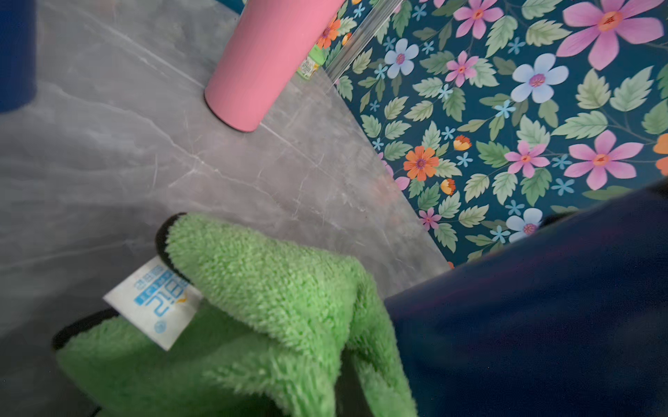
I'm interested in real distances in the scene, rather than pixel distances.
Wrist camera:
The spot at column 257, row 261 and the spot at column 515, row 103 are 64.1 cm apart.
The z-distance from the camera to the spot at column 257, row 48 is 21.2 cm.
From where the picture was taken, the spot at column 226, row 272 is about 7.1 cm away.
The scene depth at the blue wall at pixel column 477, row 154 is 54.2 cm.
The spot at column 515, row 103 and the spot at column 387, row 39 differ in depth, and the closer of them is the spot at column 515, row 103.
